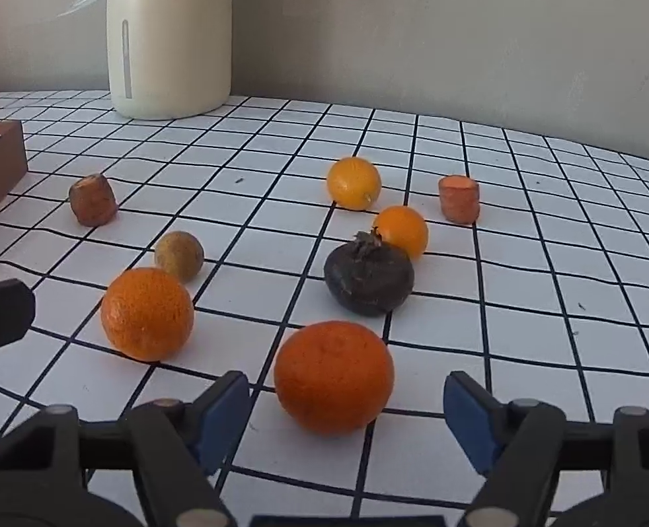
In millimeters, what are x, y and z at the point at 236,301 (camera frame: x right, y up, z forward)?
(-43, -19, 239)

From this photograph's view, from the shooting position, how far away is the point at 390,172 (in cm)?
37.5

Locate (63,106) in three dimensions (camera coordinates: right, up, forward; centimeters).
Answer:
(-31.3, 18.6, 50.7)

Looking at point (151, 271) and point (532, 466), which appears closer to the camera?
point (532, 466)

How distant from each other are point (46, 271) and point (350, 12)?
418mm

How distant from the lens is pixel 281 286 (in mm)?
250

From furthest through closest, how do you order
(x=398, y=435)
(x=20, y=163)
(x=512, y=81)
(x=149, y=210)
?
(x=512, y=81) > (x=20, y=163) > (x=149, y=210) > (x=398, y=435)

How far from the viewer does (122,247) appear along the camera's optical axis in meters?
0.273

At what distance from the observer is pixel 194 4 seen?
1.342 ft

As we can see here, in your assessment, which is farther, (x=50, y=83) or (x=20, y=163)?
(x=50, y=83)

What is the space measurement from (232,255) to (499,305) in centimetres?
14.7

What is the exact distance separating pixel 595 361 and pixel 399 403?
10.3 cm

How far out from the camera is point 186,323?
193 mm

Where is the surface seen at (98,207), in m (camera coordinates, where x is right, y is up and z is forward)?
(-0.141, 0.035, 0.284)

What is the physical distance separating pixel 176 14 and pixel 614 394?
0.454 meters

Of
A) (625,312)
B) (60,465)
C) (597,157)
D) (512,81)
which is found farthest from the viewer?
(512,81)

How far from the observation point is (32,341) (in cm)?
20.2

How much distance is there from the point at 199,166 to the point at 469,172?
0.217 metres

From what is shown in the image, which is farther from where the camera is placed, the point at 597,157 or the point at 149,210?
the point at 597,157

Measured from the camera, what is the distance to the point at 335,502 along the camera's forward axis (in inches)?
5.93

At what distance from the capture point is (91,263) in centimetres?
25.7

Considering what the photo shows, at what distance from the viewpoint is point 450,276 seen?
264 mm

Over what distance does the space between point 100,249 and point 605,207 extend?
0.372 metres
